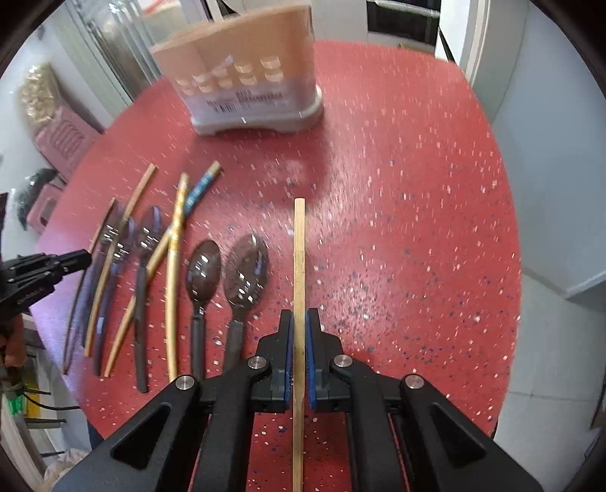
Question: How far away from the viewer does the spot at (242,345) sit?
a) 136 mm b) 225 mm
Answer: a

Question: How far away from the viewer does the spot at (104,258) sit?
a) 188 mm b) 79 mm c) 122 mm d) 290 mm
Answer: a

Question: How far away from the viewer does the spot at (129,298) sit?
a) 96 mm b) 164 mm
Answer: b

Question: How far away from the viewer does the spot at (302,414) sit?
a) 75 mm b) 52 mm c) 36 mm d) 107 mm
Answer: d

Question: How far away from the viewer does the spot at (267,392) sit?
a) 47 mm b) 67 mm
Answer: b

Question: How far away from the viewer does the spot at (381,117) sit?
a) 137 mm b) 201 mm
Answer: b

